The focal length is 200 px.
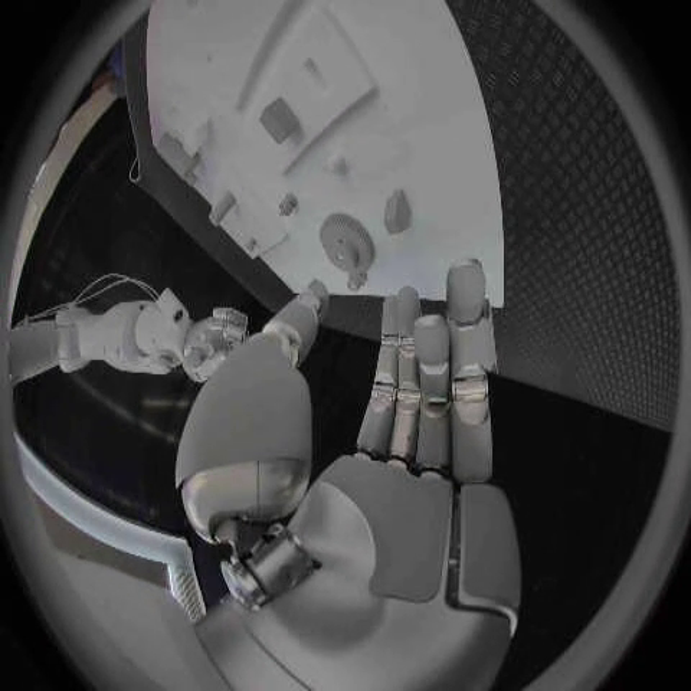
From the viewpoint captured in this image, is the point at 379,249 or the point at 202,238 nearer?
the point at 379,249

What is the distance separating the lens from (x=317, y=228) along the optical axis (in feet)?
0.651

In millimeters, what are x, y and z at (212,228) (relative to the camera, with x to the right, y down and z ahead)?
(-307, -216, 347)

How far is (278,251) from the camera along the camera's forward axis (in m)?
0.280

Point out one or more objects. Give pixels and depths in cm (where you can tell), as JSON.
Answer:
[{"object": "board", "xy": [343, 95]}, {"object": "gear", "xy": [344, 239], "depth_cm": 17.2}, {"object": "palm", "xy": [418, 389]}]

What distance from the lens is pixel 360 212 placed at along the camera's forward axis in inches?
6.08

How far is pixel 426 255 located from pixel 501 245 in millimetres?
64

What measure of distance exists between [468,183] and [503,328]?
0.134 metres

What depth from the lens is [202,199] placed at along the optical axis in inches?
10.43

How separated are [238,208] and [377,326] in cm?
26.4

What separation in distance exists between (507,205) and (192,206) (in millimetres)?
527

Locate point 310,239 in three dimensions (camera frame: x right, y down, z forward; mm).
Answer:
(-46, -105, 222)

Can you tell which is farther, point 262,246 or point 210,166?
point 262,246

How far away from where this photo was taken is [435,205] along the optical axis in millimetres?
115

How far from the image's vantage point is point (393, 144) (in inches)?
3.76

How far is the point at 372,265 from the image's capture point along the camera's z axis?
20.5 cm

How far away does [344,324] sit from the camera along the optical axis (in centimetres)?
39.2

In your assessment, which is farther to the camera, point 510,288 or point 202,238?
point 202,238
